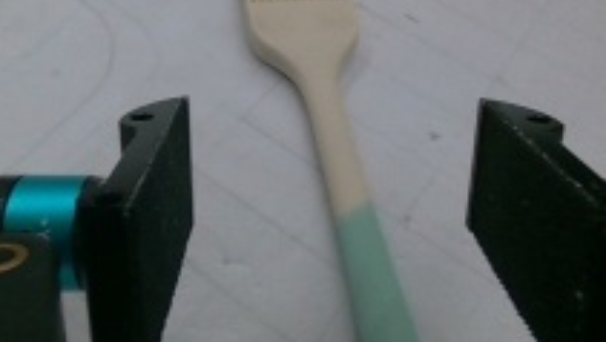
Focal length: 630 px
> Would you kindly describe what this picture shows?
A pale wooden utensil with a mint-green handle lies on a scuffed whitish surface between two black gripper jaws, with a shiny teal part at the left edge.
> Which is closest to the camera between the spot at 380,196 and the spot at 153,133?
The spot at 153,133.
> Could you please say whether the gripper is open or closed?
The gripper is open.
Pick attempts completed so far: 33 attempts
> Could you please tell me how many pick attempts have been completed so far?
33 attempts
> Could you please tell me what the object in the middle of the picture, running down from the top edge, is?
A wooden utensil with a mint-green handle
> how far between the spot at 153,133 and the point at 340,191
About 6.8cm.
